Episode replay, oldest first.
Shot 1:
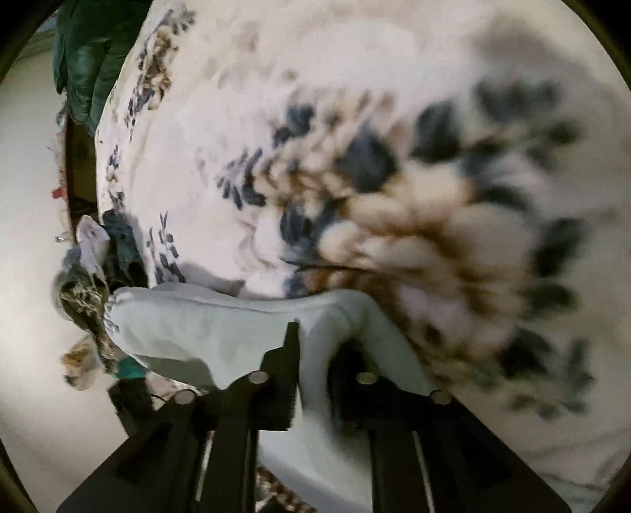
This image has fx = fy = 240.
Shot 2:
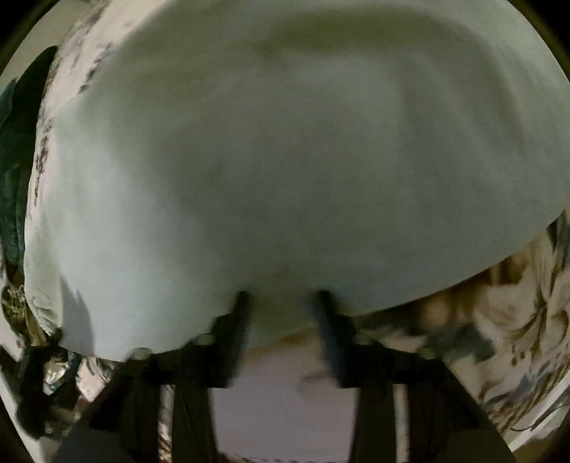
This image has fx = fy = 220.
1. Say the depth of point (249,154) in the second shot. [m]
0.096 m
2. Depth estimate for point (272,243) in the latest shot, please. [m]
0.109 m
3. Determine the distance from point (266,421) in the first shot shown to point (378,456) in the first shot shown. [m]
0.035 m
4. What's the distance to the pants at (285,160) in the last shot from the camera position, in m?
0.096 m
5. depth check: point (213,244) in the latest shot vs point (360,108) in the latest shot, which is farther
point (213,244) in the latest shot
